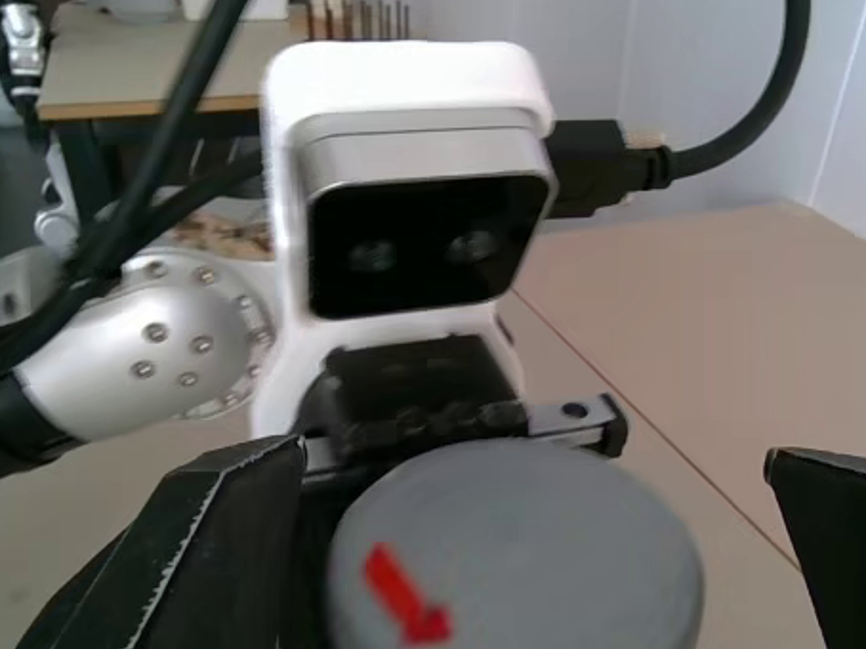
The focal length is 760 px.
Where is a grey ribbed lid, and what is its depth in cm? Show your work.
Pixel: (519, 590)
Edge pixels: (329, 601), (701, 601)
Size in pixels = 701 − 329 = 372 px
Real size ≈ 4.6 cm
Distance from the camera = focal length × real size / size in pixels = 760 × 4.6 / 372 = 9.4 cm
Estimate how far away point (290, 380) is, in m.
0.159
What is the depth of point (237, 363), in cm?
21.7
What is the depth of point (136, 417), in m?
0.219
